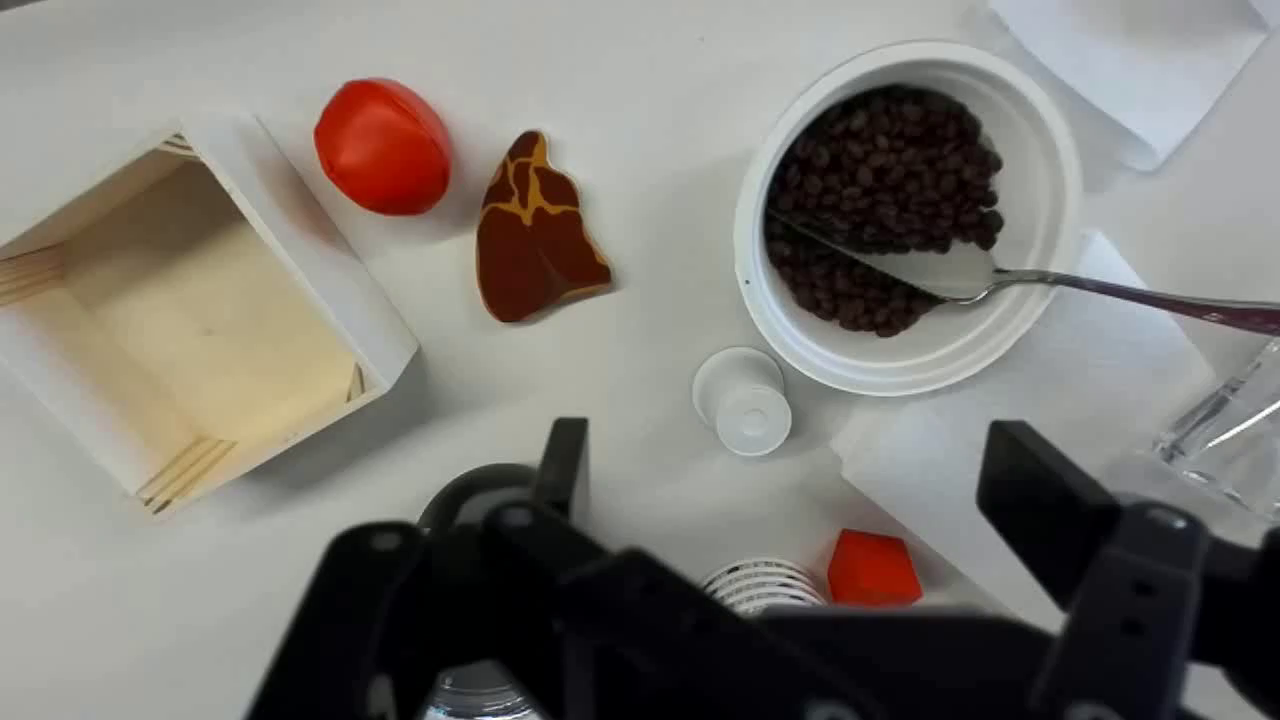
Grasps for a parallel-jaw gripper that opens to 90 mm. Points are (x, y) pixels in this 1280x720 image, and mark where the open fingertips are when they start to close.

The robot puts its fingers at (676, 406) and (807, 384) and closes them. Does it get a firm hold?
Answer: Yes

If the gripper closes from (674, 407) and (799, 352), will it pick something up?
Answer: No

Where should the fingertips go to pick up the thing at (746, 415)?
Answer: [[692, 411], [793, 381]]

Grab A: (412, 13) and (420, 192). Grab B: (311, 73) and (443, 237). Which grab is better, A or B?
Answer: B

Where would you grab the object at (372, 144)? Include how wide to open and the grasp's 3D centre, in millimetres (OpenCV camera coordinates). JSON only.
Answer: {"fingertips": [[353, 55], [430, 232]], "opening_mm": 82, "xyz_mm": [-114, -98, 334]}

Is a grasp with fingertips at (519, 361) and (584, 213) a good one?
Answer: No

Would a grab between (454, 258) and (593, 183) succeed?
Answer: Yes

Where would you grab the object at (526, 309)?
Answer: [[453, 283], [611, 217]]

